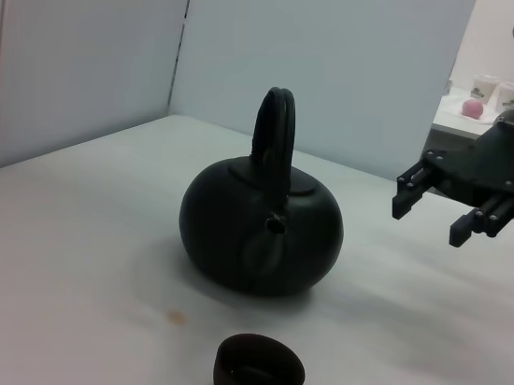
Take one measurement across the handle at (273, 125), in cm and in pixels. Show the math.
Actual size ~ 8.2 cm
Endpoints: (268, 195), (277, 87)
Apparent size = sqrt((277 - 268)**2 + (195 - 87)**2) = 108 px
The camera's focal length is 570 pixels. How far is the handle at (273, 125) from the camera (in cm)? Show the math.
Distance = focal length * actual size / apparent size = 570 * 8.2 / 108 = 43.3 cm
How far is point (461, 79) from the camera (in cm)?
231.1
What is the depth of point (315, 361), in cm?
38.8
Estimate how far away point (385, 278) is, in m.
0.529
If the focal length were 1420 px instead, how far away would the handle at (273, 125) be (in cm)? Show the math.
Distance = focal length * actual size / apparent size = 1420 * 8.2 / 108 = 107.8 cm
